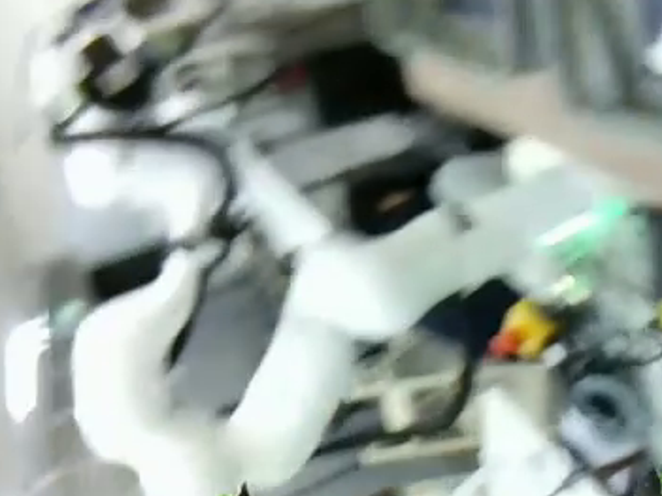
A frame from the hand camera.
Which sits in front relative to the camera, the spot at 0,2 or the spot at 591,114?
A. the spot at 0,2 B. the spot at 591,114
B
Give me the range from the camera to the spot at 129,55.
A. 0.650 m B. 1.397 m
A
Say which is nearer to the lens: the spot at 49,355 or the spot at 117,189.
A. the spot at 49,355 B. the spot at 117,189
B
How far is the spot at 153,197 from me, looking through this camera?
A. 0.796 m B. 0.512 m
A
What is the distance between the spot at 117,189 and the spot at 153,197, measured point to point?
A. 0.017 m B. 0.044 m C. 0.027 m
B
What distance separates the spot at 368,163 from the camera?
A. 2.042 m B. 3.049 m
B
